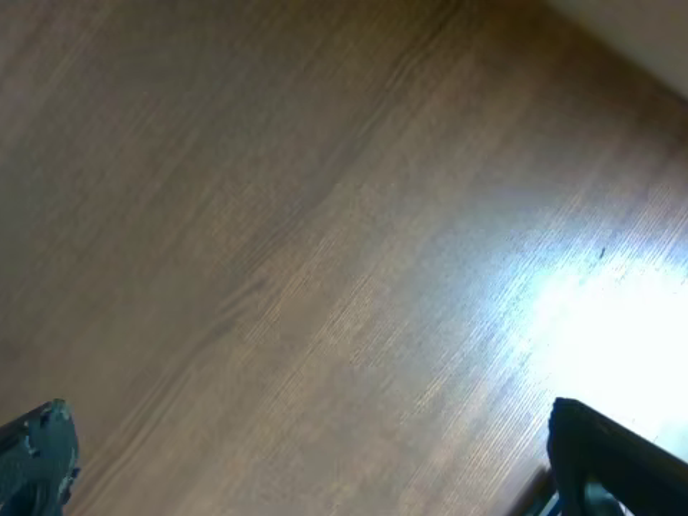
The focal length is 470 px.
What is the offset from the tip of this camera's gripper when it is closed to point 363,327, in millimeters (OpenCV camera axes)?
(26, 30, 343)

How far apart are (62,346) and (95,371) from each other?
40 mm

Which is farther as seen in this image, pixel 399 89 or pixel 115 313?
pixel 399 89

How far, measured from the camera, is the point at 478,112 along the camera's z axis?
0.453 metres

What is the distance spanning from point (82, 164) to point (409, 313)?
342mm

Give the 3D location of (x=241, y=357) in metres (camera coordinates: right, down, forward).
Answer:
(-0.096, 0.093, 0.427)

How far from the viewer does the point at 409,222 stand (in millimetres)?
444

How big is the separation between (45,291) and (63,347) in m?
0.056

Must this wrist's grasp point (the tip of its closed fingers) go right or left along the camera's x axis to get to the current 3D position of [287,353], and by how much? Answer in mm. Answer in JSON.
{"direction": "left", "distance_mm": 44}

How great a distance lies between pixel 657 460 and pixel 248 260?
0.385 meters

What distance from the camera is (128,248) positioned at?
42.3 centimetres

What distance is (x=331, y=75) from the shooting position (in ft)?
1.456

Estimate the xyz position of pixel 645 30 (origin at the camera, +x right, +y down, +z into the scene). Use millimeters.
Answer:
(264, -200, 431)

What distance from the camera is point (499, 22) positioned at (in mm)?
458

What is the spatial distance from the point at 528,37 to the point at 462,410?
0.358m

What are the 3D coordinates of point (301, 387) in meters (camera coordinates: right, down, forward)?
(-0.040, 0.120, 0.431)

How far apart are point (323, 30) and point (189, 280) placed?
27.1cm

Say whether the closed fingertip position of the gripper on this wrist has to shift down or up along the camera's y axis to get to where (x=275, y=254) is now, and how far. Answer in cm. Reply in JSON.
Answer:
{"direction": "up", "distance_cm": 3.8}

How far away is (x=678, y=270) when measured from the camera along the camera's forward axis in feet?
1.512

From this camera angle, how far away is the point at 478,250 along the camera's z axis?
1.469 feet

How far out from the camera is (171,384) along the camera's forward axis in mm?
421

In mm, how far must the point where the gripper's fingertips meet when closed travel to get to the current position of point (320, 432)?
360

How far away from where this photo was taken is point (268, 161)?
1.431 feet

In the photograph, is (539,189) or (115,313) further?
(539,189)
